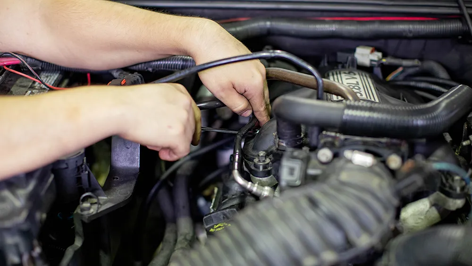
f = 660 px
the metal fitting seen at x=252, y=186 depth estimate	979 mm.
the black rubber hose seen at x=347, y=29 - width	29 mm.
distance from camera to the black rubber hose seen at x=347, y=29	1269 mm.
